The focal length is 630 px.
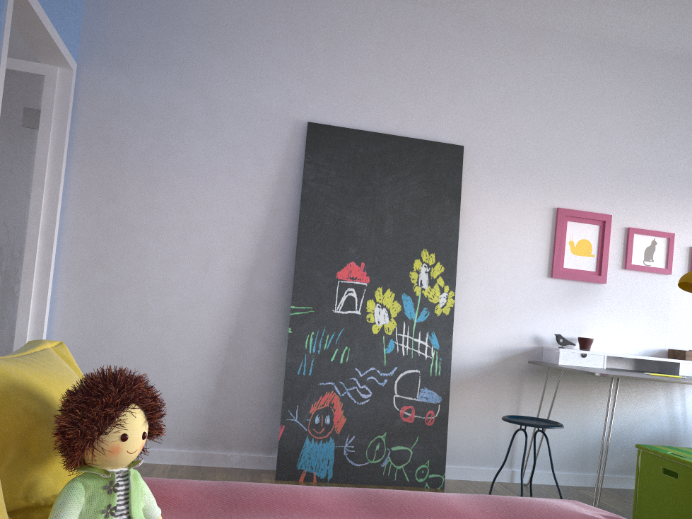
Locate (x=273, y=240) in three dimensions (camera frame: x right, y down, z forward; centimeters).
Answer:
(-42, -11, 362)

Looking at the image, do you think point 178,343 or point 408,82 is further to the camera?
point 408,82

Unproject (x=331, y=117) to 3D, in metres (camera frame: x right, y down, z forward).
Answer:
(-0.09, -0.83, 3.74)

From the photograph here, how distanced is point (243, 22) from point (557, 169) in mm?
2095

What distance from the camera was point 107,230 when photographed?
136 inches

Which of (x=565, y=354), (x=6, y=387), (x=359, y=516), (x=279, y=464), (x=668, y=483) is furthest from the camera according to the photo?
(x=565, y=354)

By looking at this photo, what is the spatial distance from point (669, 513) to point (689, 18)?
8.32ft

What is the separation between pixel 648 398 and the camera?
157 inches

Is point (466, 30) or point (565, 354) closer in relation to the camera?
point (565, 354)

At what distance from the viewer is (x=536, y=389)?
3848 mm

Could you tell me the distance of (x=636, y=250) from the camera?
13.3ft

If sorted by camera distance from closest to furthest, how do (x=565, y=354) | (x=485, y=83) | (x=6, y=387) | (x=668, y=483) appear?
(x=6, y=387)
(x=668, y=483)
(x=565, y=354)
(x=485, y=83)

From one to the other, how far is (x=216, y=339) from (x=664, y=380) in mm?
2363

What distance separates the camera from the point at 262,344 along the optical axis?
356cm

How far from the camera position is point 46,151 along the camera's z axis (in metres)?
3.31

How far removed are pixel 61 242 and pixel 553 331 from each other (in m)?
2.94

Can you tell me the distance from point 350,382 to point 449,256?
951 millimetres

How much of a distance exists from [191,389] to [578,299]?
7.96 ft

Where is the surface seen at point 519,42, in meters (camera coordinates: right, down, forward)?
(1.08, -1.35, 4.00)

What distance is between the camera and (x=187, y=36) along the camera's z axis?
11.9 ft

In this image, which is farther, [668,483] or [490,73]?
[490,73]

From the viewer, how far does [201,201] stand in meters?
3.56

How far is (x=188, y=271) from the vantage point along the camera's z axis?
3.51 meters
